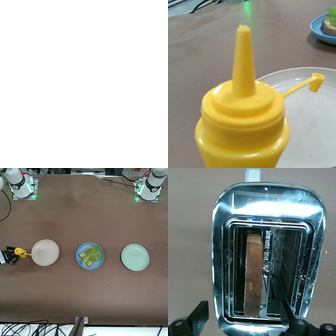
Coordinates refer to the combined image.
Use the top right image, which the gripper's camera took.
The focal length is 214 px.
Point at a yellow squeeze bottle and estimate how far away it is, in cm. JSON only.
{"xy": [242, 134], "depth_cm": 8.8}
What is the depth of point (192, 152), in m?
0.28
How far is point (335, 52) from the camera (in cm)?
42.8
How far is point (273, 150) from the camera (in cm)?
9.4
